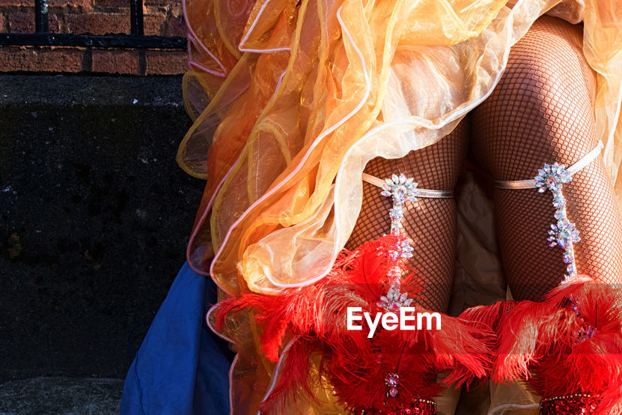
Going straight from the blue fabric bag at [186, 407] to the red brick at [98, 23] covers 1.1 m.
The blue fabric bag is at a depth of 1.4 m.
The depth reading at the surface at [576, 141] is 1.3 m.
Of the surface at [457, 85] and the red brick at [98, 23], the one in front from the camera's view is the surface at [457, 85].
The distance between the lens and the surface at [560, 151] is 1.3 m.
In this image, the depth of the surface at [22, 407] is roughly 1.7 m.
